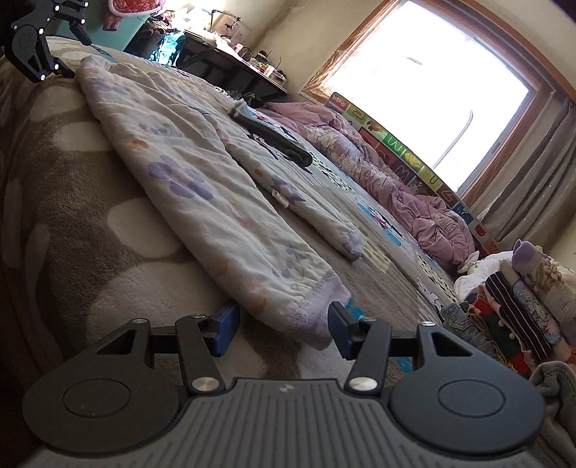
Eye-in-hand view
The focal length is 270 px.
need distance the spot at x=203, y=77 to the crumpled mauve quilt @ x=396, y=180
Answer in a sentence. The segment joining the spot at x=203, y=77 and the crumpled mauve quilt @ x=396, y=180 has a length of 175 cm.
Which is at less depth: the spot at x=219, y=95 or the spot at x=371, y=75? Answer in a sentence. Weighing the spot at x=219, y=95 against the spot at x=371, y=75 for camera distance, the nearer is the spot at x=219, y=95.
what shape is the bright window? roughly rectangular
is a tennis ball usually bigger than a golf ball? yes, a tennis ball is noticeably bigger than a golf ball.
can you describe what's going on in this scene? a pale floral garment is spread out on a bed or similar soft surface, with a black gripper in the foreground. behind it there's crumpled pinkish bedding below a bright window, and a stack of folded fabrics sits off to the right. part of another black jointed device shows at the top left.
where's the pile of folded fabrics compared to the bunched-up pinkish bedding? the folded fabrics are stacked to the right of the bunched-up pinkish bedding.
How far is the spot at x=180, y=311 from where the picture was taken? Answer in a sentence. Relative to the camera, the spot at x=180, y=311 sits at a depth of 13 cm.
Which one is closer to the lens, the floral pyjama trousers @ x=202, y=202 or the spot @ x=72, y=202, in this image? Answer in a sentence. For the floral pyjama trousers @ x=202, y=202 versus the spot @ x=72, y=202, closer to the camera is the spot @ x=72, y=202.
